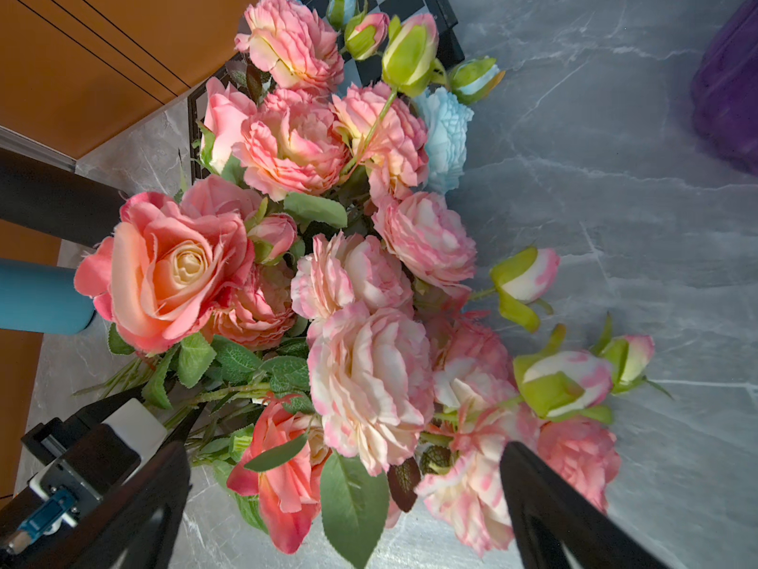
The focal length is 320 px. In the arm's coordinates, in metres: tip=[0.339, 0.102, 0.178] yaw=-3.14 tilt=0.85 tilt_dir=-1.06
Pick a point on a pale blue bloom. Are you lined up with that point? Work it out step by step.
Pale blue bloom: pixel (446, 117)
Where the gripper would land, going straight down: (404, 429)
Gap right in the picture ≈ 0.022 m
Gap up in the picture ≈ 0.167 m
Picture right, in the arm's axes = (cos(yaw), sin(yaw)) = (cos(-3.14), sin(-3.14)) = (-1.000, -0.002)
Picture up, in the arm's axes = (-sin(yaw), cos(yaw)) = (0.002, -1.000)
Move = gap right × picture right + gap up × picture up = 0.022 × (-1.000, -0.002) + 0.167 × (0.002, -1.000) = (-0.022, -0.167) m
Goal = tip + move = (0.339, 0.102) + (-0.022, -0.167) = (0.317, -0.065) m
Distance to move = √((-0.022)² + (-0.167)²) = 0.168 m
Lined up (within 0.02 m)? 0.168 ≥ 0.02, so no
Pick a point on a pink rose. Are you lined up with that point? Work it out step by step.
Pink rose: pixel (371, 390)
Where the gripper would land, going straight down: (404, 429)
Gap right in the picture ≈ -0.012 m
Gap up in the picture ≈ 0.016 m
Picture right, in the arm's axes = (cos(yaw), sin(yaw)) = (cos(-3.14), sin(-3.14)) = (-1.000, -0.002)
Picture up, in the arm's axes = (-sin(yaw), cos(yaw)) = (0.002, -1.000)
Move = gap right × picture right + gap up × picture up = -0.012 × (-1.000, -0.002) + 0.016 × (0.002, -1.000) = (0.012, -0.016) m
Goal = tip + move = (0.339, 0.102) + (0.012, -0.016) = (0.351, 0.086) m
Distance to move = √(0.012² + (-0.016)²) = 0.02000 m
Lined up (within 0.02 m)? 0.02000 ≥ 0.02, so no
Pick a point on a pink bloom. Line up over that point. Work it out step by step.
Pink bloom: pixel (421, 230)
Where the gripper would land, going straight down: (404, 429)
Gap right in the picture ≈ 0.007 m
Gap up in the picture ≈ 0.092 m
Picture right, in the arm's axes = (cos(yaw), sin(yaw)) = (cos(-3.14), sin(-3.14)) = (-1.000, -0.002)
Picture up, in the arm's axes = (-sin(yaw), cos(yaw)) = (0.002, -1.000)
Move = gap right × picture right + gap up × picture up = 0.007 × (-1.000, -0.002) + 0.092 × (0.002, -1.000) = (-0.007, -0.092) m
Goal = tip + move = (0.339, 0.102) + (-0.007, -0.092) = (0.332, 0.010) m
Distance to move = √((-0.007)² + (-0.092)²) = 0.092 m
Lined up already (within 0.02 m)? 0.092 ≥ 0.02, so no
